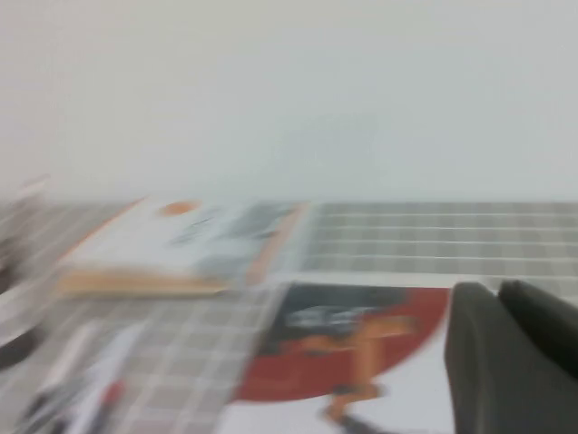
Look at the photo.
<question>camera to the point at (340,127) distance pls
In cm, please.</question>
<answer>71.2</answer>
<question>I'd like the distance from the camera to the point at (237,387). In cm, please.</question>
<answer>44.0</answer>
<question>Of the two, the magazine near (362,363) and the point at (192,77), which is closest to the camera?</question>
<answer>magazine near (362,363)</answer>
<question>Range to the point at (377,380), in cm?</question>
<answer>42.7</answer>
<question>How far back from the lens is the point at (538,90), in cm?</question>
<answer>64.2</answer>
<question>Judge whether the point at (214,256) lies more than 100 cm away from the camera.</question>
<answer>No.</answer>
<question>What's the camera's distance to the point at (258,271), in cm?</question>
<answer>59.9</answer>
